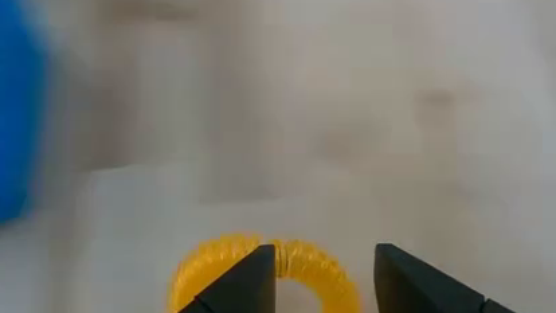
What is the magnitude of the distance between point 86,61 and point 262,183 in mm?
101

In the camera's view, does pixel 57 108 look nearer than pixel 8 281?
No

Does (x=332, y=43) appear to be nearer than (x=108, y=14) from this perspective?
Yes

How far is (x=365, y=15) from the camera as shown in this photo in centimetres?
18.4

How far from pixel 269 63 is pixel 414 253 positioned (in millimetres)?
93

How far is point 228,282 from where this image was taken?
3.14 inches

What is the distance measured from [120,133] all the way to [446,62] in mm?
130

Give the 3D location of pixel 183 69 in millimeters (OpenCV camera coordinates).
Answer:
(-39, -36, 184)

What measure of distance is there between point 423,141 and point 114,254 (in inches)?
4.52

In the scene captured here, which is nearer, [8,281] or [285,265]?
[285,265]

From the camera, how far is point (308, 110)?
0.166 meters

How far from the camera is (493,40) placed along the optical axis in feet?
0.555

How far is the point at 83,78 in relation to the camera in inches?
7.45

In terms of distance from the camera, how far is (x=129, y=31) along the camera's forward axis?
199 mm

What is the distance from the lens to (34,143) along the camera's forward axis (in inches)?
6.94

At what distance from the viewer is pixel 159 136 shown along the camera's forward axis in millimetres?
170

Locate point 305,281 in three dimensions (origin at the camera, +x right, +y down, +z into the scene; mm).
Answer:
(8, 34, 117)
